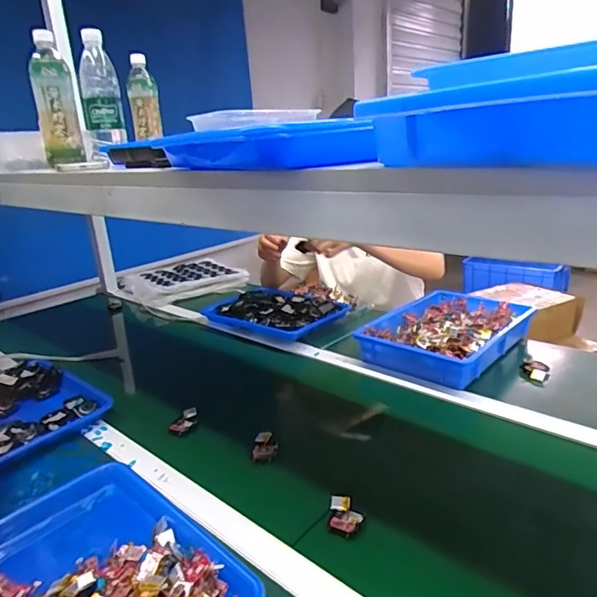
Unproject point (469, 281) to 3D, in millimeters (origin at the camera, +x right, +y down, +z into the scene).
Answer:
(992, -99, 2779)

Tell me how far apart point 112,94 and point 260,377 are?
2.403 feet

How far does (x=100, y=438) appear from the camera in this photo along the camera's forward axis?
76.8 cm

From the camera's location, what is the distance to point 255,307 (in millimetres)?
1166

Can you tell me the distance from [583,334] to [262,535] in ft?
8.100

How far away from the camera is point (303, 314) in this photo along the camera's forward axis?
110.5 cm

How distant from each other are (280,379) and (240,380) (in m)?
0.125

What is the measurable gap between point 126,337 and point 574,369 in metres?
1.931

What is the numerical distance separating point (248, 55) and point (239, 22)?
14.4 cm

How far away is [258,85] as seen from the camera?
7.749 feet

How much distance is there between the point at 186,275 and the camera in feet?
4.950

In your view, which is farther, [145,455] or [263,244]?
[263,244]

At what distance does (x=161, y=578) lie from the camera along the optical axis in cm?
47.8

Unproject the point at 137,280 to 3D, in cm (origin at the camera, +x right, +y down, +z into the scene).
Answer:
(-48.3, -5.3, 143.0)

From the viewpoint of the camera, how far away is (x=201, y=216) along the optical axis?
0.481m

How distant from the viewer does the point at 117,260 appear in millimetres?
1828

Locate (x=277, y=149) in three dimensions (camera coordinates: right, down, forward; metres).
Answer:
(-0.015, -0.111, 0.355)

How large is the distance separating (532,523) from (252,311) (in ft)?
2.439

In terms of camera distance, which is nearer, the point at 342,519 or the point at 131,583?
the point at 131,583

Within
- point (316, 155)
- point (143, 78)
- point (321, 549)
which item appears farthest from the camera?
point (143, 78)

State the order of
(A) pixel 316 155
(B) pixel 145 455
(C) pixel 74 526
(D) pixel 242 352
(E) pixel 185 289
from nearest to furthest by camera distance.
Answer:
(A) pixel 316 155 < (C) pixel 74 526 < (B) pixel 145 455 < (D) pixel 242 352 < (E) pixel 185 289

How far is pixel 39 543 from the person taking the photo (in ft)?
1.899

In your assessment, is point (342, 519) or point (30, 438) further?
point (30, 438)
